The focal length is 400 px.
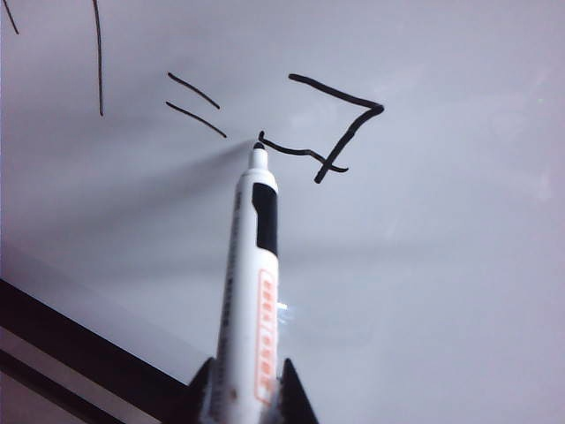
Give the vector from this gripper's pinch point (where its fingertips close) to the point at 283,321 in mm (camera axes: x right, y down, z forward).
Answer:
(7, 31, 151)

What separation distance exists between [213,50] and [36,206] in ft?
0.688

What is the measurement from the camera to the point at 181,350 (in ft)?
1.113

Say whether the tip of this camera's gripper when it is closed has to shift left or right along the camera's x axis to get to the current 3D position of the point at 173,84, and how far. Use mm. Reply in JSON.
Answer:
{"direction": "left", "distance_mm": 39}

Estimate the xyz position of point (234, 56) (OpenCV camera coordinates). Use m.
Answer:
(-0.020, -0.058, 0.151)

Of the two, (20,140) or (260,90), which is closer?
(260,90)

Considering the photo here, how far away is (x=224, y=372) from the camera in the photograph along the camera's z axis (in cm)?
8.6

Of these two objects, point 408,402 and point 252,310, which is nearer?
point 252,310

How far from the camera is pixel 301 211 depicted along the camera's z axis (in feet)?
0.604

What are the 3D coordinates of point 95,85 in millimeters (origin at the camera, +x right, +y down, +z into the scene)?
(-90, -59, 189)

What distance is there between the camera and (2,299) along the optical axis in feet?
1.333

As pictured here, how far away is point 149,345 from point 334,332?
0.676ft

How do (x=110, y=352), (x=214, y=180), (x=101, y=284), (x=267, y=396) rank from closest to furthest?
(x=267, y=396) → (x=214, y=180) → (x=101, y=284) → (x=110, y=352)

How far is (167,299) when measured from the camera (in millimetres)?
294

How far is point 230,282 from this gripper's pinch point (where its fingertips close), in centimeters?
2.3

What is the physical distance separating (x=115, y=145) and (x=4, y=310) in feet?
0.990

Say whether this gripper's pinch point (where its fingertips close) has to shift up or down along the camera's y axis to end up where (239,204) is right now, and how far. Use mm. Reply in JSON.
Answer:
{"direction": "up", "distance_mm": 39}

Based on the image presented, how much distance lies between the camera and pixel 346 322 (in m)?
0.221

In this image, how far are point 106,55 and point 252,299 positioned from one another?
0.135 meters

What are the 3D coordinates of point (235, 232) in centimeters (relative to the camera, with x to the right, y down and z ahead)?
(-1.6, 0.7, 12.1)

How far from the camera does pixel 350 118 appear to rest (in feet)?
0.486

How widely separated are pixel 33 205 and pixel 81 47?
0.519ft

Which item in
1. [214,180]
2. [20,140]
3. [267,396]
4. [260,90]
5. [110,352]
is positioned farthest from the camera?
[110,352]

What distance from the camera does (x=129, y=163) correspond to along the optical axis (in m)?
0.215

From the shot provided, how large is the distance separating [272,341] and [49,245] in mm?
287

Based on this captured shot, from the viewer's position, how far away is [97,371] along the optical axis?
386 mm
